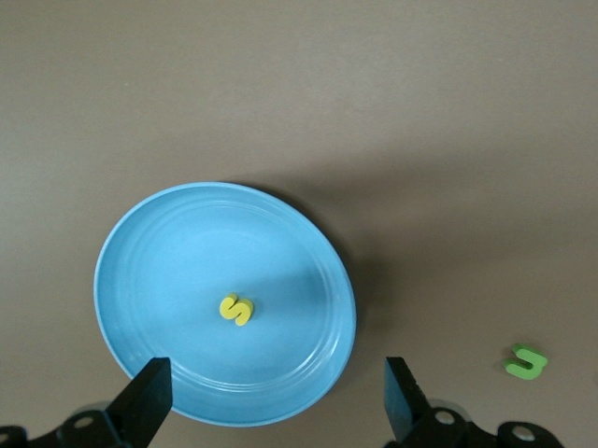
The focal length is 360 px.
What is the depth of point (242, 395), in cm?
29.6
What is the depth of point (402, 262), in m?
0.266
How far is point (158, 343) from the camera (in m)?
0.297
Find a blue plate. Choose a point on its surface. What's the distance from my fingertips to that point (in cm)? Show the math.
Where the fingertips would meet: at (279, 364), depth ≈ 16.4 cm
Blue plate: at (160, 271), depth ≈ 28.4 cm
Ahead = object depth - fingertip depth = 28.4 - 16.4 = 12.0 cm
Right of the fingertips ≈ -10.1 cm
Down from the fingertips ≈ -2.8 cm
Distance = √(ahead² + right² + down²) = √(12.0² + (-10.1)² + (-2.8)²) = 15.9 cm
